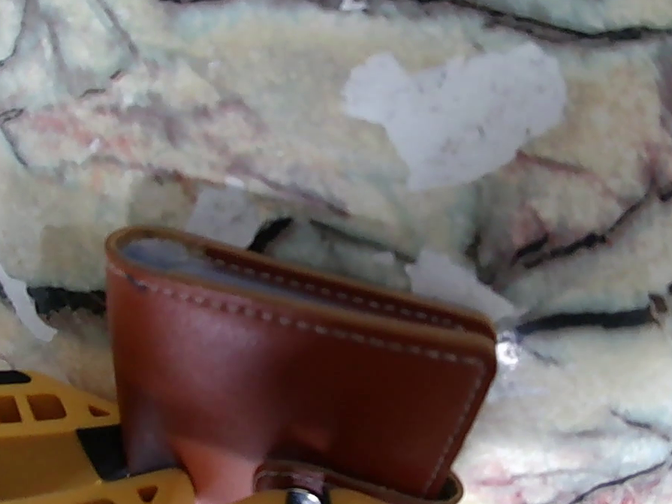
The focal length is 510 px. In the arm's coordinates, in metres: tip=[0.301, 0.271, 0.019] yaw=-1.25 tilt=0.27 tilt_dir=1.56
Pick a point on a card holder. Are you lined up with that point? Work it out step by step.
Card holder: pixel (249, 362)
Going straight down, the gripper lands at: (323, 467)
Offset right in the picture: about -0.014 m
Offset up in the picture: about 0.024 m
Picture right, in the arm's axes = (cos(yaw), sin(yaw)) = (cos(-1.25), sin(-1.25)) = (0.315, -0.949)
Picture up, in the arm's axes = (-sin(yaw), cos(yaw)) = (0.949, 0.315)
Move = offset right * picture right + offset up * picture up = -0.014 * (0.315, -0.949) + 0.024 * (0.949, 0.315) = (0.018, 0.021) m
New position = tip + move = (0.301, 0.271) + (0.018, 0.021) = (0.319, 0.292) m
Length of the move = sqrt(0.018^2 + 0.021^2) = 0.028 m
Lined up (within 0.02 m)? 0.028 >= 0.02, so no
